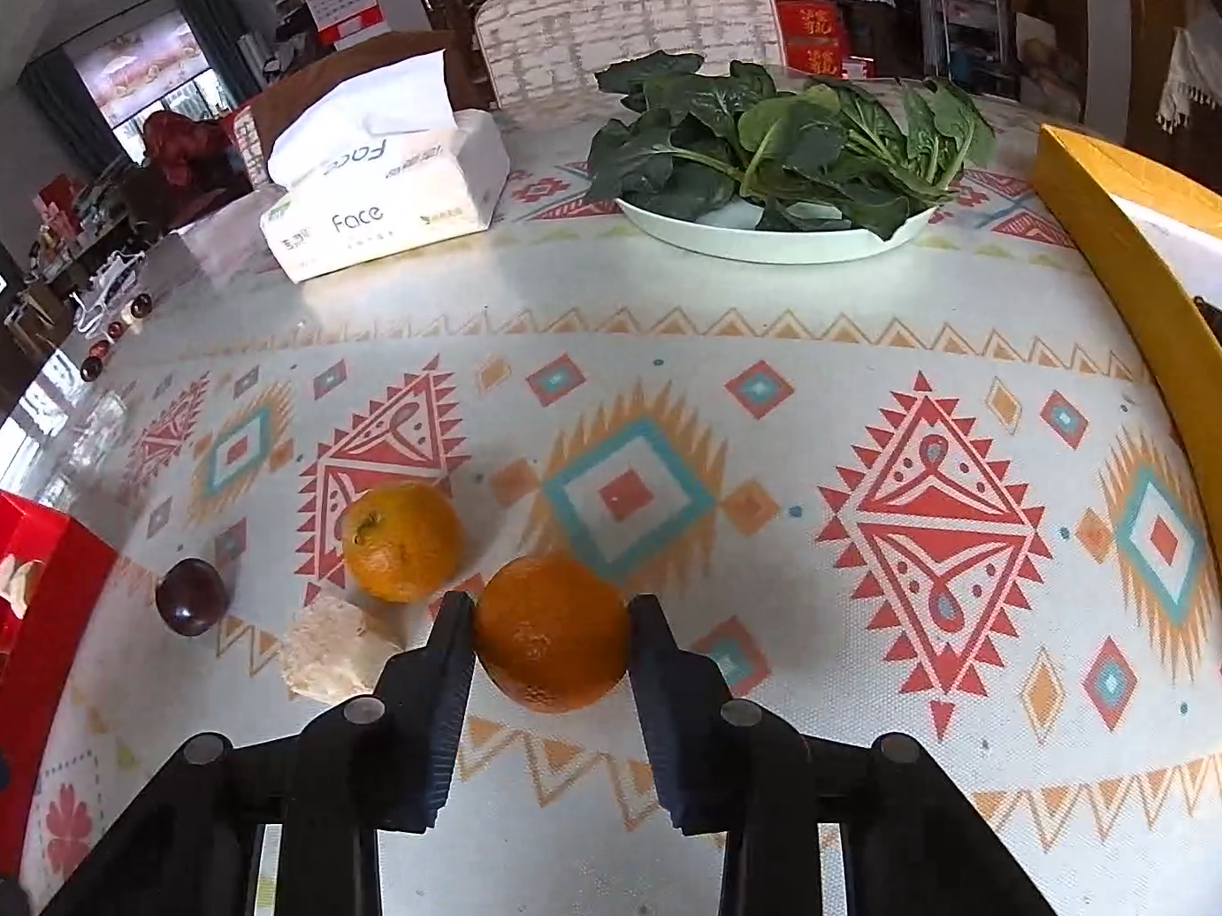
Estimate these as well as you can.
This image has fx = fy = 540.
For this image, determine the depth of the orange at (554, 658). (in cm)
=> approximately 10.0 centimetres
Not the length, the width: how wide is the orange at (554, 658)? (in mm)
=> approximately 31 millimetres
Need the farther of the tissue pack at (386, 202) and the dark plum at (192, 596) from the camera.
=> the tissue pack
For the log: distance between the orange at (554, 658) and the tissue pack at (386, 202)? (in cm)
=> approximately 25.6 centimetres
